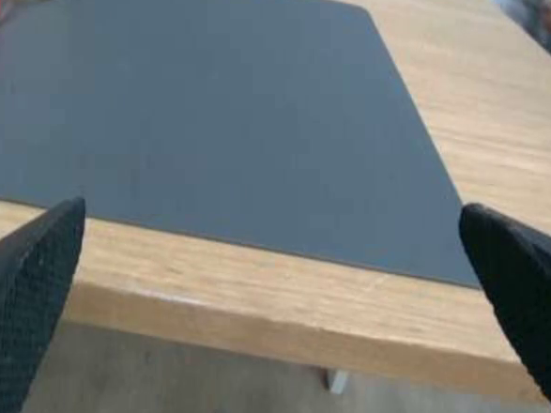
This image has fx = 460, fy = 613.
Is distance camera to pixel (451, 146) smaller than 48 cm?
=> yep
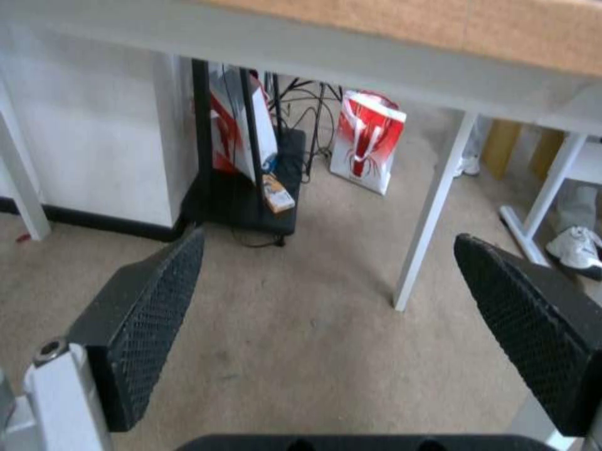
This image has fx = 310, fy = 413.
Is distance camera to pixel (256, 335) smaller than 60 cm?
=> nope
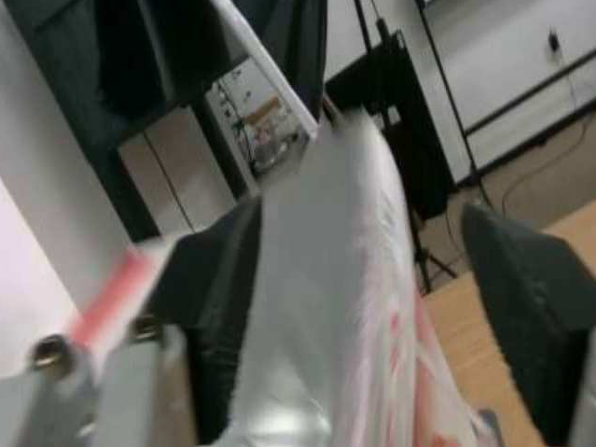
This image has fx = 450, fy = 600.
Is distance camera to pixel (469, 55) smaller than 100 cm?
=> nope
